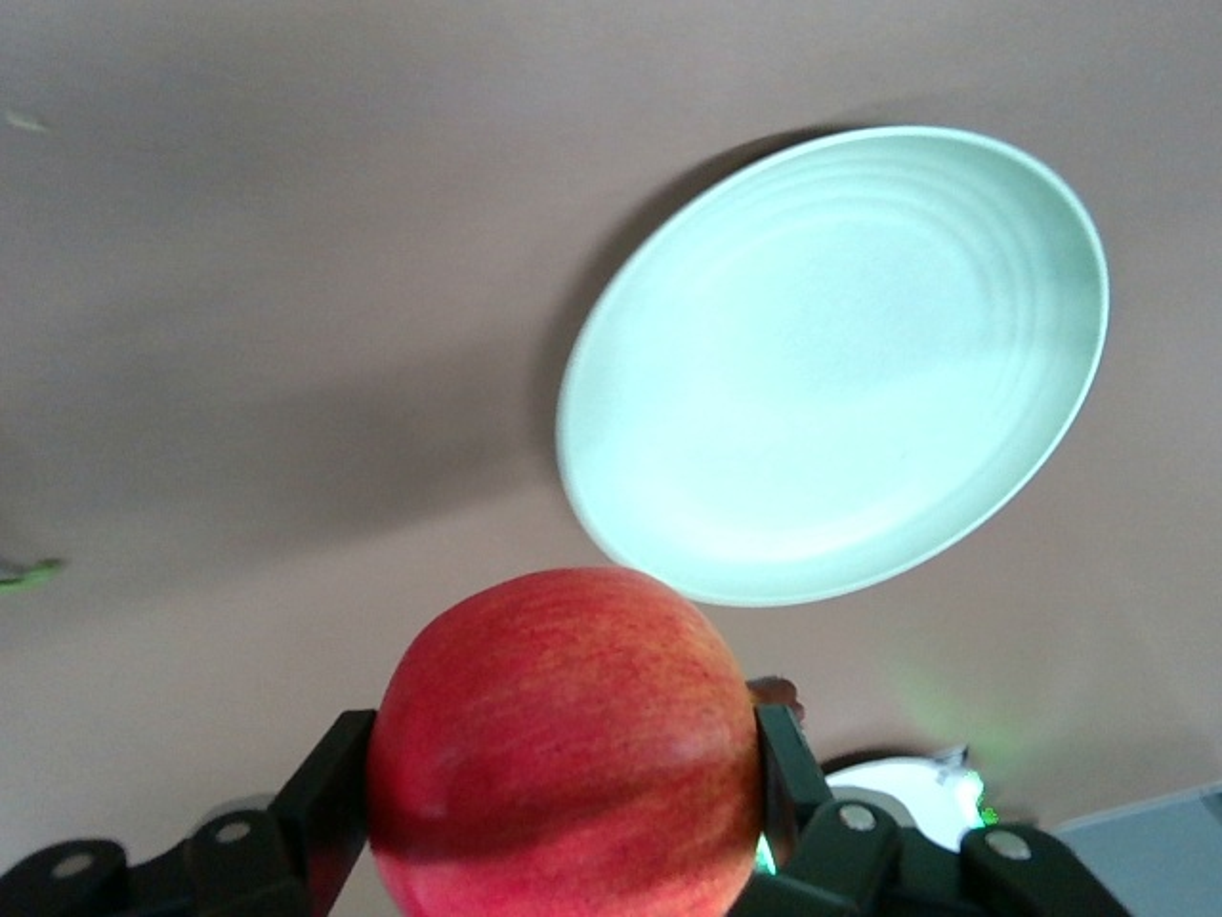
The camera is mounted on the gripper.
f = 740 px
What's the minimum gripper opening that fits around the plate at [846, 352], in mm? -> The estimated width of the plate at [846, 352] is 224 millimeters.
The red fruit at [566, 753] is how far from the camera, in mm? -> The distance between the lens and the red fruit at [566, 753] is 120 millimeters.
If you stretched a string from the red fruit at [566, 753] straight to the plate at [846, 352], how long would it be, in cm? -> The straight-line distance between the red fruit at [566, 753] and the plate at [846, 352] is 23 centimeters.
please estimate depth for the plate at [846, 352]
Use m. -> The plate at [846, 352] lies at roughly 0.31 meters from the camera.
